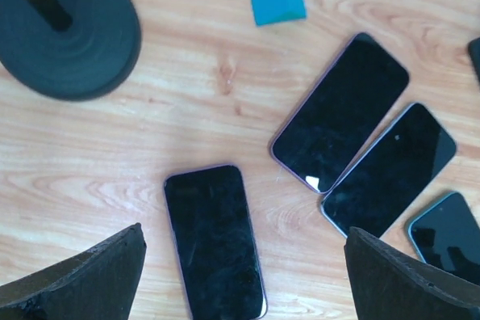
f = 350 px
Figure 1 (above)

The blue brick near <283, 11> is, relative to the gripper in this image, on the right.
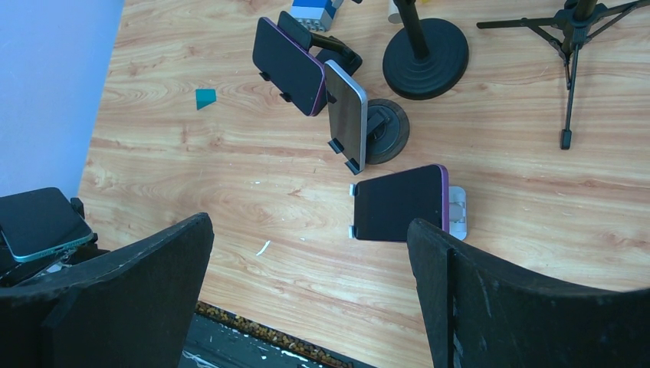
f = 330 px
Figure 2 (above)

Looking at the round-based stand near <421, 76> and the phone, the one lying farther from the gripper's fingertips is the phone.
